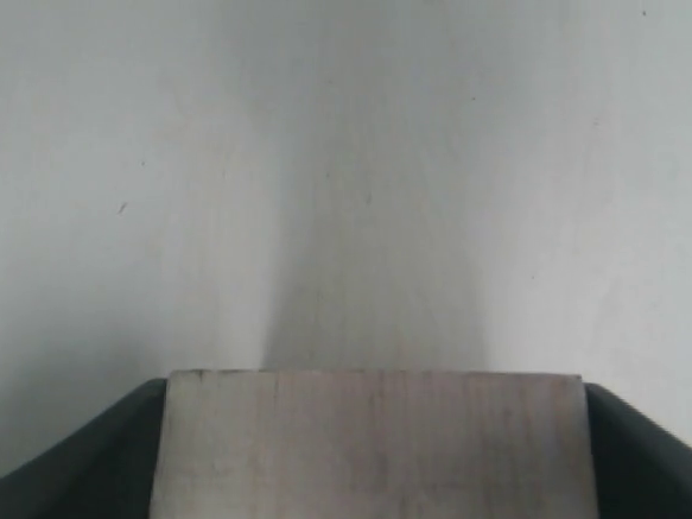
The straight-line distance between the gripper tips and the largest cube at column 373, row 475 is 24 mm.
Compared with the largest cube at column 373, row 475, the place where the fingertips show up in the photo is higher.
